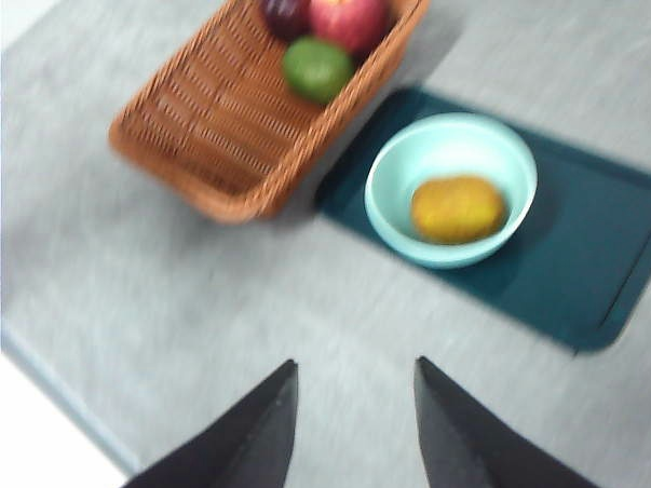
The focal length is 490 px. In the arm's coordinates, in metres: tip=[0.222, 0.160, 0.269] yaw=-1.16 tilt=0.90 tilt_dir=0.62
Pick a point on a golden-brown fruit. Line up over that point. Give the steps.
Golden-brown fruit: pixel (459, 208)
Spot straight below the gripper: (441, 471)
Offset right in the picture: about 0.031 m
Offset up in the picture: about 0.171 m
Picture right, in the arm's axes = (cos(yaw), sin(yaw)) = (cos(-1.16), sin(-1.16)) = (0.399, -0.917)
Picture up, in the arm's axes = (-sin(yaw), cos(yaw)) = (0.917, 0.399)
Move = offset right * picture right + offset up * picture up = 0.031 * (0.399, -0.917) + 0.171 * (0.917, 0.399) = (0.169, 0.040) m
Goal = tip + move = (0.222, 0.160) + (0.169, 0.040) = (0.391, 0.200) m
Length of the move = sqrt(0.169^2 + 0.040^2) = 0.174 m
Lined up already (within 0.02 m)? 0.174 >= 0.02, so no
